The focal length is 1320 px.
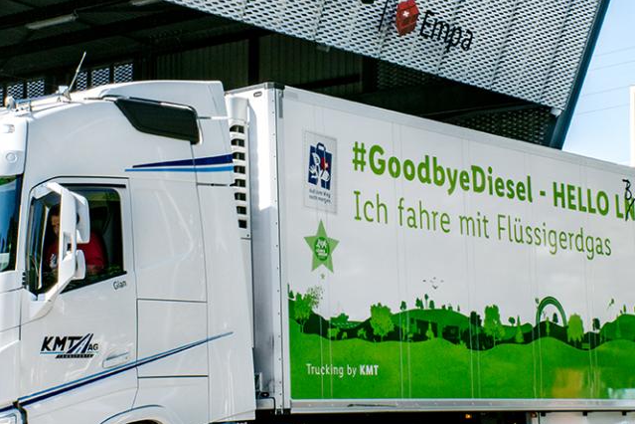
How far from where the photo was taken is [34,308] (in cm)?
987

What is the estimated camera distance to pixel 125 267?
1058cm

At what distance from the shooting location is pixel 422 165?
13400 millimetres

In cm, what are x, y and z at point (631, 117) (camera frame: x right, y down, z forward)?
(1876, -561, 7816)

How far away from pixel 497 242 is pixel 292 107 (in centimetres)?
344

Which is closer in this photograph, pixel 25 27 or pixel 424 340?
pixel 424 340

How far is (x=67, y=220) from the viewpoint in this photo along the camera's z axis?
9753mm

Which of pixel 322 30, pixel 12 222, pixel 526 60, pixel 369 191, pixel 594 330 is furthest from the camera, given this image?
pixel 526 60

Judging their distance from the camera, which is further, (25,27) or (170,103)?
(25,27)

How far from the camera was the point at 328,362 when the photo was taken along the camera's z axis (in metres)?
12.0

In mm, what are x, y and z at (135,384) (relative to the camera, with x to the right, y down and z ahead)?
(-1435, 1359, 10525)

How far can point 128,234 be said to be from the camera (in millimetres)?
10642

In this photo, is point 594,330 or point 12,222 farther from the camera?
point 594,330

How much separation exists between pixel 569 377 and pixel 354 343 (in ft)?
12.3

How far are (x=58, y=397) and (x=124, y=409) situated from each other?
63 centimetres

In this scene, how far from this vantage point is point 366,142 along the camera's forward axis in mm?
12780

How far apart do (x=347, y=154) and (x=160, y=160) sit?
2.19 m

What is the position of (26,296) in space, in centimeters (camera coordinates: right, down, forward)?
(-216, 62, 986)

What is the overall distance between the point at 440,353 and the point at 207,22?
1084 cm

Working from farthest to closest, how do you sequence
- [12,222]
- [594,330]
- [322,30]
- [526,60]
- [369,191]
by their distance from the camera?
1. [526,60]
2. [322,30]
3. [594,330]
4. [369,191]
5. [12,222]

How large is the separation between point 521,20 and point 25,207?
14.4 metres

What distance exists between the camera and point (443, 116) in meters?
25.1

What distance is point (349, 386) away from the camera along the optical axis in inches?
479
